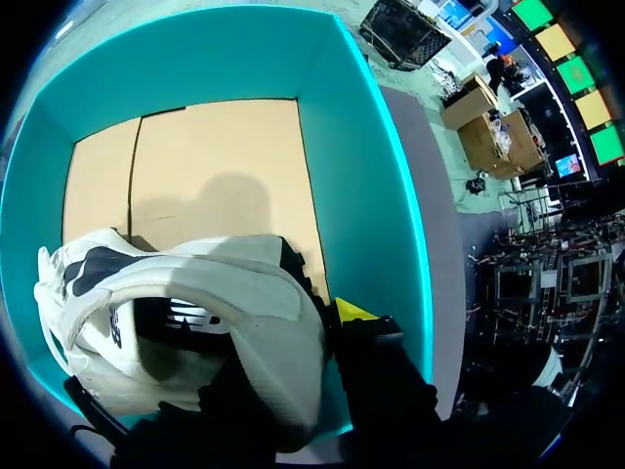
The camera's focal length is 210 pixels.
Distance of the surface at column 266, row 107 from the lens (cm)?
22.2
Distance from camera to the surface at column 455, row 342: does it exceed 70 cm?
No.
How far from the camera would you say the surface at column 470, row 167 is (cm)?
165.5
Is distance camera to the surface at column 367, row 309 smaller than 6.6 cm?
No.
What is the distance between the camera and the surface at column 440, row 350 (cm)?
26.5
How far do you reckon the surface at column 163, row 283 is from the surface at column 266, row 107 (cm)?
23.0
